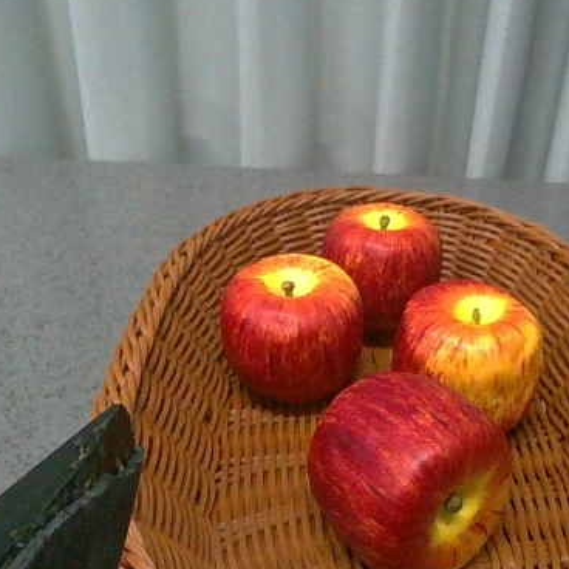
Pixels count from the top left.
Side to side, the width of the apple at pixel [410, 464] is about 8cm.
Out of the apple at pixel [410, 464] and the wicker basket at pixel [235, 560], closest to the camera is the apple.
